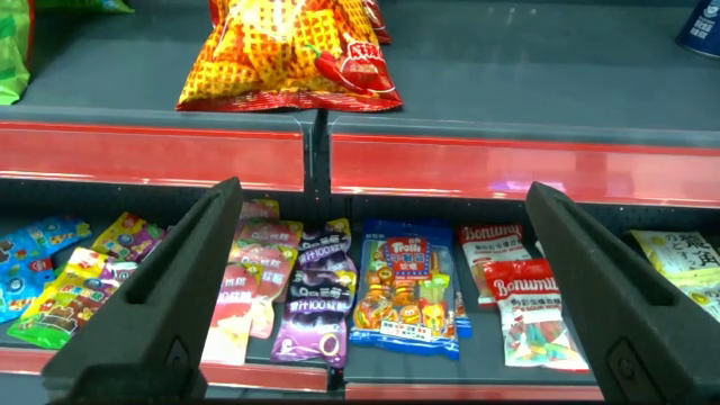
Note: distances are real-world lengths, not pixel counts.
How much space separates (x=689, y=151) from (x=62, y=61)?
1.524ft

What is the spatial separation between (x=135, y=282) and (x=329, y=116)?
0.597 ft

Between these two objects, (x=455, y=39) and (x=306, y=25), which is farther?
(x=455, y=39)

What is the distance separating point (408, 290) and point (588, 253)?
19.17 inches

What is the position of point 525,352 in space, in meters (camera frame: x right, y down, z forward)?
(0.233, 0.204, 0.510)

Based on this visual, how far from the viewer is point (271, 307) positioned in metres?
0.537

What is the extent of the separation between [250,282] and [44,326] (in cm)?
29.0

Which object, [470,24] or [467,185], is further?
[470,24]

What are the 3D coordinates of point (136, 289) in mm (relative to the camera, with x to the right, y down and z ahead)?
(-48, 18, 79)

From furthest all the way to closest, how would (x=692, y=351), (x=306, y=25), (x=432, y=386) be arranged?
(x=432, y=386), (x=306, y=25), (x=692, y=351)

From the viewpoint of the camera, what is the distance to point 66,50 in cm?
30.5

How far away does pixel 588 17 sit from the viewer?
399mm

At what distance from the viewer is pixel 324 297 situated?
1.811 feet

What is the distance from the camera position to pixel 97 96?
0.253 m

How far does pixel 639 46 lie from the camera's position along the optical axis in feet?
1.137

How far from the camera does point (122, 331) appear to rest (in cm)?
6.9

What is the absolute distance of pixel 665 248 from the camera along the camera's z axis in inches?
21.80

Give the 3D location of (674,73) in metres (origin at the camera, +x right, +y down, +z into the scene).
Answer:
(0.268, -0.113, 0.309)

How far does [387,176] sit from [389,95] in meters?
0.057

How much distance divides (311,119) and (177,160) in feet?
0.306

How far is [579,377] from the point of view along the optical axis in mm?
494

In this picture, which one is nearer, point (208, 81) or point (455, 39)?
point (208, 81)

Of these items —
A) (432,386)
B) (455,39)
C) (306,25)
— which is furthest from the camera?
(432,386)
